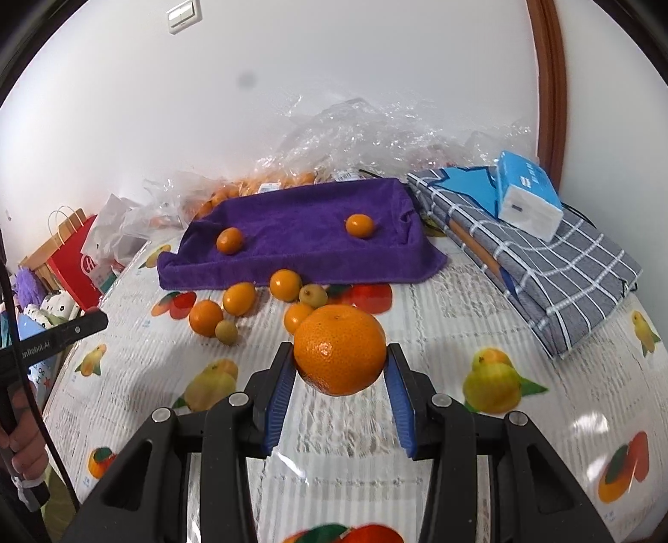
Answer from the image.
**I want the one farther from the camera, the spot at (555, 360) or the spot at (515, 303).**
The spot at (515, 303)

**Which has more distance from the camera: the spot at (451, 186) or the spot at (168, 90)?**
The spot at (168, 90)

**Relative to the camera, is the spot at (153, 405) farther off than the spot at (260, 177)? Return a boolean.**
False

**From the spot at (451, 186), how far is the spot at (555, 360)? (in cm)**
About 27.2 cm

